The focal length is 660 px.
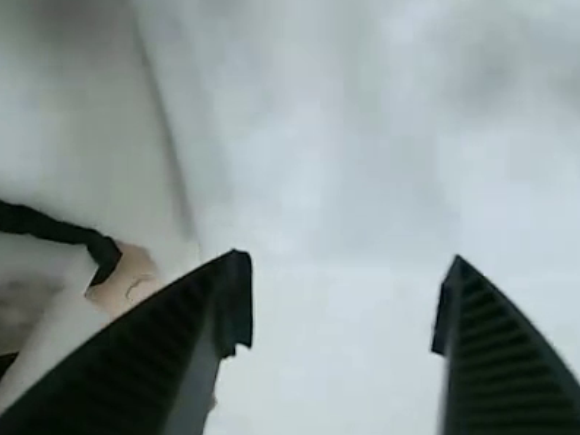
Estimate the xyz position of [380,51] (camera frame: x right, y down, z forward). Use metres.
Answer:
(0.021, -0.038, 0.151)

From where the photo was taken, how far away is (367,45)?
0.494ft

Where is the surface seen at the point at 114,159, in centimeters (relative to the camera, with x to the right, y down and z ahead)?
(-4.7, -1.5, 17.6)

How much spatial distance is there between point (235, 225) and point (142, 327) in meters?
0.07

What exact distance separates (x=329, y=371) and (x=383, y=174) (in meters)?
0.07

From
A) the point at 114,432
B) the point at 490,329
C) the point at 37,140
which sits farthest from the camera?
the point at 37,140

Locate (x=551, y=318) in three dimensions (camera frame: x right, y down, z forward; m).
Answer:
(0.074, 0.029, 0.189)

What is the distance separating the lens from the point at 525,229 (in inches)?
6.85

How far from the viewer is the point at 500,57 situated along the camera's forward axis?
0.15 meters

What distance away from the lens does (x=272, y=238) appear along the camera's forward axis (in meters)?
0.18

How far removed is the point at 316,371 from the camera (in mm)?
212

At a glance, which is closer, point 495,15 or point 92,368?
point 92,368

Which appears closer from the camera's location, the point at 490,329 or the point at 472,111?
the point at 490,329

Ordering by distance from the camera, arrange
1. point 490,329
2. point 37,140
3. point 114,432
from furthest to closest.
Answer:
point 37,140 > point 490,329 > point 114,432

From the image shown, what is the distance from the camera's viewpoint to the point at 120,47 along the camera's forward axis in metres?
0.16

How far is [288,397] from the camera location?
0.22 meters

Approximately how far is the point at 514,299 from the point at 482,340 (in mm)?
85

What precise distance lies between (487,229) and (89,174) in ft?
0.35

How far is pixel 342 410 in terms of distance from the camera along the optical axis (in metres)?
0.22

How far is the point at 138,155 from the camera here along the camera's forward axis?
6.86 inches

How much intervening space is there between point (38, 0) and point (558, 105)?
12.5 centimetres

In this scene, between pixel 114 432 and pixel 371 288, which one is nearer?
pixel 114 432

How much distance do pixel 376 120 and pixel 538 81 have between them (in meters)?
0.04
